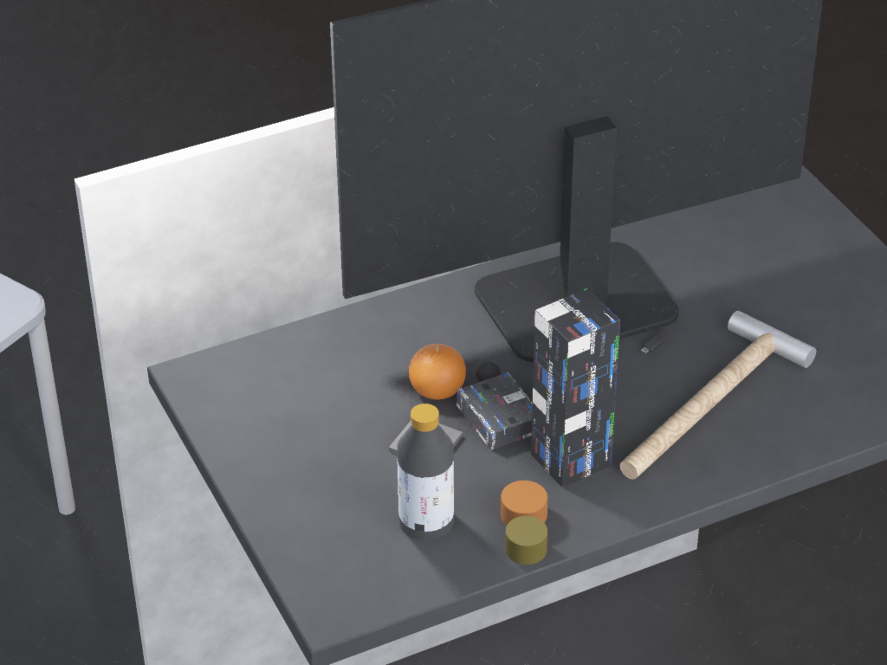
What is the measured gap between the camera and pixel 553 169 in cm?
253.7

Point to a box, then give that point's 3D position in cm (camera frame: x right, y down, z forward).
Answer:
(574, 386), at (14.3, 5.9, 235.3)

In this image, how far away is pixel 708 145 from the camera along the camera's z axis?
2.61 meters

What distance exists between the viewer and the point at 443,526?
237.9 cm

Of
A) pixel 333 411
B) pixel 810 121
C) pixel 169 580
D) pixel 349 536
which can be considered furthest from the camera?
pixel 810 121

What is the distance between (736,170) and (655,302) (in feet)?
0.63

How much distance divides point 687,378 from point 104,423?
1575 millimetres

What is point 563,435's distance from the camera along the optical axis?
2.40 metres

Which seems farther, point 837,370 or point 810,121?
point 810,121

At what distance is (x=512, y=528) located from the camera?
7.735 ft

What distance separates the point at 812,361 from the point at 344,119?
0.66 metres

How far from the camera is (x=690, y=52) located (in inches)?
98.77

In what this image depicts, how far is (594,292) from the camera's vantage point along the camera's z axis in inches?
104.39

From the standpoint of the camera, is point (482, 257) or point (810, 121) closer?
point (482, 257)

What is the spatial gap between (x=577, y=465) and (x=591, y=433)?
1.75 inches

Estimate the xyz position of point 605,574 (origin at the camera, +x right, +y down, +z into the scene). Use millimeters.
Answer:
(267, 400, 3558)

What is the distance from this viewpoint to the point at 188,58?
4.77m

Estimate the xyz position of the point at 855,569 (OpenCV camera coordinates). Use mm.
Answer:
(687, 395, 3593)
